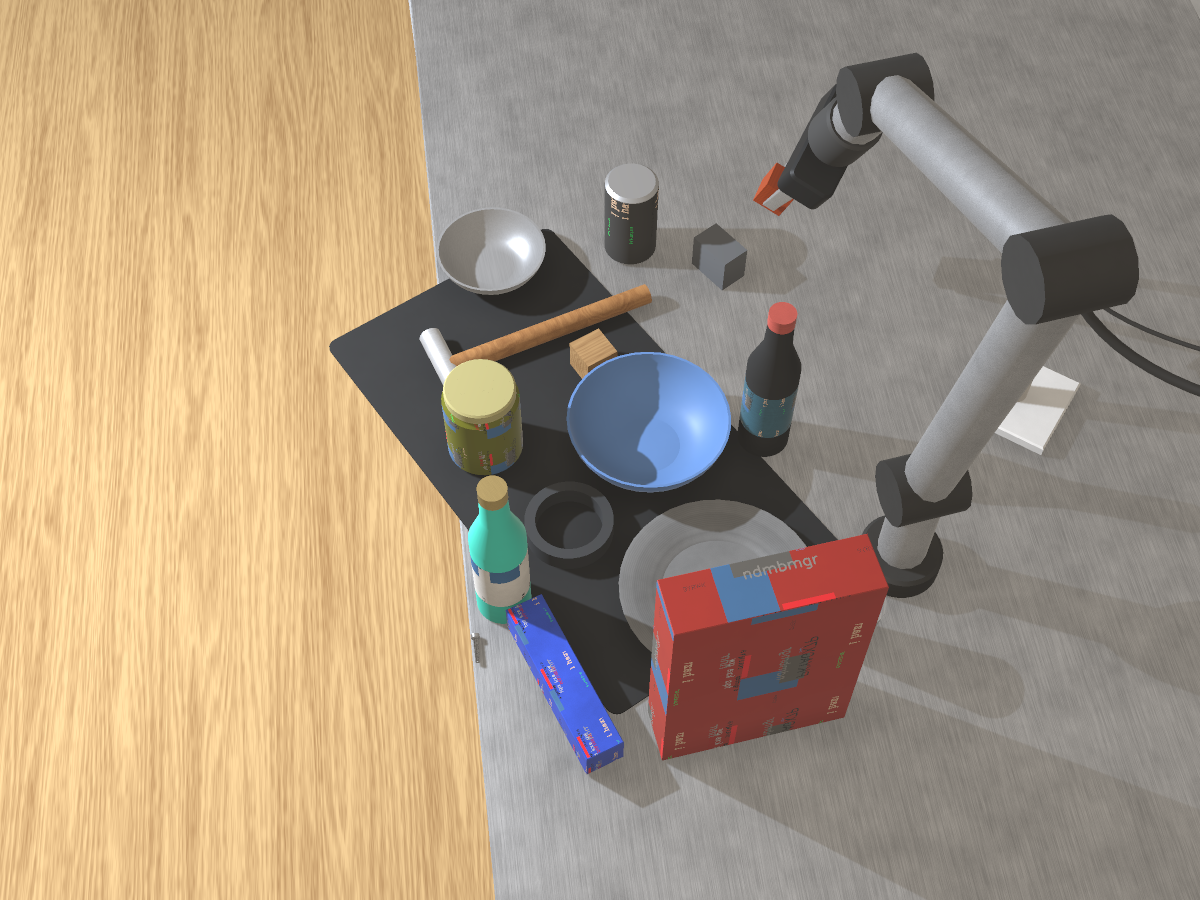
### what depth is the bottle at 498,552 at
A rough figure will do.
5 feet, roughly.

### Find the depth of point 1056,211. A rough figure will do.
The camera is 4 feet from point 1056,211.

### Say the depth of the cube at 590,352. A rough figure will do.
I'd estimate 6 feet.

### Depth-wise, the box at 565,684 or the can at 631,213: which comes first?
the box

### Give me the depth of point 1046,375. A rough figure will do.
Around 6 feet.

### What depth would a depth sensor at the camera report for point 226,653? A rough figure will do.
The depth is 8 feet.

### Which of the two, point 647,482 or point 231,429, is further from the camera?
Point 231,429.

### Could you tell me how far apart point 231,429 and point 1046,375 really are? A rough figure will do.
About 5 feet, straight-line.

